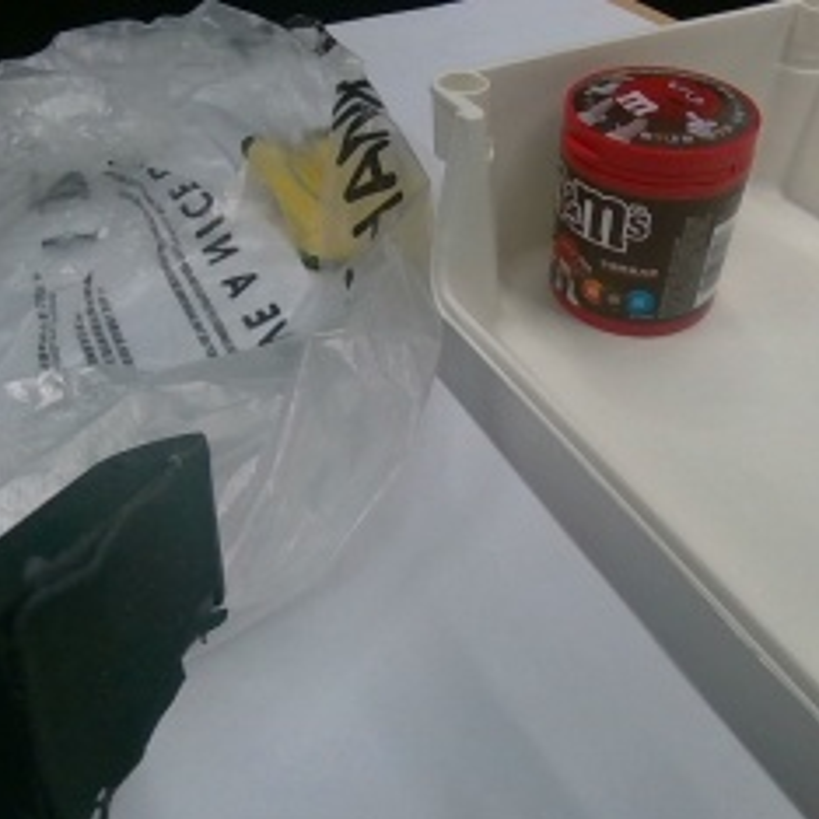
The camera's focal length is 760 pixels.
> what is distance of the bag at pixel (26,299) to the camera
about 27.0 centimetres
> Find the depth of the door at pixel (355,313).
I can't spot any door.
